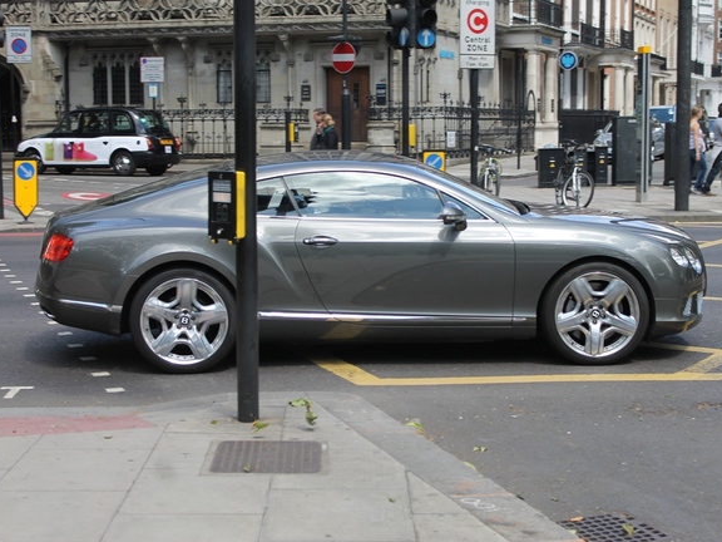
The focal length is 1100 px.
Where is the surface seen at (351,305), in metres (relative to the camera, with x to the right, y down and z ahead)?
(-0.06, 0.23, 7.47)

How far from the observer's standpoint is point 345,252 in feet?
24.4

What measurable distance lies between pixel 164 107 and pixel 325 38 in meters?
6.54

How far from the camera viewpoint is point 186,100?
3900cm

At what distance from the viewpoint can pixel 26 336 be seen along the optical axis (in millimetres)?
8751

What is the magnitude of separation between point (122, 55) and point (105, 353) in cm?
3357

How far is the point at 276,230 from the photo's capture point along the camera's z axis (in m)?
7.49

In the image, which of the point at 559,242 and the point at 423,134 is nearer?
the point at 559,242

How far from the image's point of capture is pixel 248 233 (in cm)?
572

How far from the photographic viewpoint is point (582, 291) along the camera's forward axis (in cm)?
753

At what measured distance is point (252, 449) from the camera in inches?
214

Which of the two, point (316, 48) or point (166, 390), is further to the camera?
point (316, 48)

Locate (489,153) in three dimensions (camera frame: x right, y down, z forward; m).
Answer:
(2.58, -2.36, 22.09)

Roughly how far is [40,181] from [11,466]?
2456 cm

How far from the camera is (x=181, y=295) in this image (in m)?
7.40

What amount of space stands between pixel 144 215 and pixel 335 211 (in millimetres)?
1310

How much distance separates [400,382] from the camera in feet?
23.8

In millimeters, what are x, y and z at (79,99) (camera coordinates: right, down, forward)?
(-10292, -6258, 40314)

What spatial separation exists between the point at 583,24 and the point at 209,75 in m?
21.6

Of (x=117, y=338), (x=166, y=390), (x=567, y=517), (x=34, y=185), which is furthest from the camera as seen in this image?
(x=34, y=185)

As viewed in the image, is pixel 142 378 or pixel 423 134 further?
pixel 423 134

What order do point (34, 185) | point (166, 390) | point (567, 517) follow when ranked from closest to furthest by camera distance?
point (567, 517) < point (166, 390) < point (34, 185)

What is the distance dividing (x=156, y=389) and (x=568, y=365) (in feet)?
9.30
